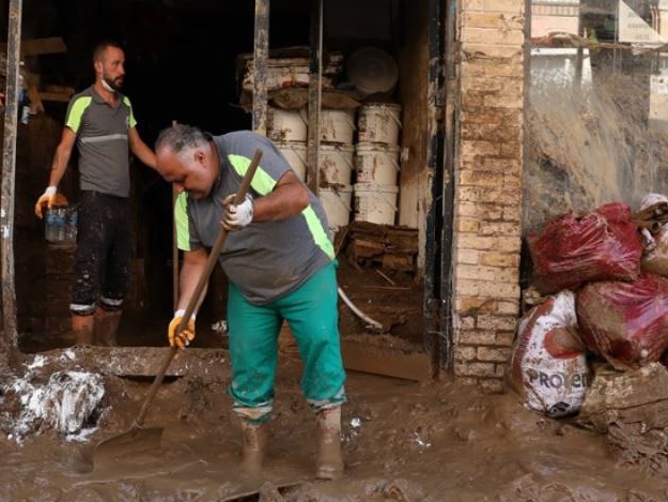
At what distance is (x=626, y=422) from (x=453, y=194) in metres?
1.64

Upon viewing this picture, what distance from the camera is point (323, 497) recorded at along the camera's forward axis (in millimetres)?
4729

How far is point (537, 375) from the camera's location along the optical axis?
18.9 feet

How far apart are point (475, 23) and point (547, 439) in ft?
7.88

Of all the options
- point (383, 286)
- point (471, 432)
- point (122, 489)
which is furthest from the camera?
point (383, 286)

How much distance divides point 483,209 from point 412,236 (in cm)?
129

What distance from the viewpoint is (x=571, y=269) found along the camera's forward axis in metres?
5.79

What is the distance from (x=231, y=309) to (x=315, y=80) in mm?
2901

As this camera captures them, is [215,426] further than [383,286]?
No

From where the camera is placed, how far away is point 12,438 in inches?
211

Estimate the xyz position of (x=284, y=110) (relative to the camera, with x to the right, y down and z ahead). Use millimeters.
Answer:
(-351, -990, 7413)

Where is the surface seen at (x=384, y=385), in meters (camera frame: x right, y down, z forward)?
(0.30, 0.81, 6.32)

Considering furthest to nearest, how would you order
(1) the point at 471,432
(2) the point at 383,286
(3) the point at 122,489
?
(2) the point at 383,286 > (1) the point at 471,432 > (3) the point at 122,489

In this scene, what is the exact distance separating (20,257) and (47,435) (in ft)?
7.06

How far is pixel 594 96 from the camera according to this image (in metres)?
6.40

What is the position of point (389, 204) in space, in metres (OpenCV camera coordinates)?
(0.39, -0.33, 7.58)

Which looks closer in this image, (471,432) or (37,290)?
(471,432)

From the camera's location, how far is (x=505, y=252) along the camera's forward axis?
620 cm

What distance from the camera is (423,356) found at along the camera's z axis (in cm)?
628

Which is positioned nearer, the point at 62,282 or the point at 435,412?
the point at 435,412

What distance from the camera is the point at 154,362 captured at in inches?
234

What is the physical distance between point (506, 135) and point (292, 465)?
91.8 inches

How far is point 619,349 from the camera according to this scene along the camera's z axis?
557 centimetres
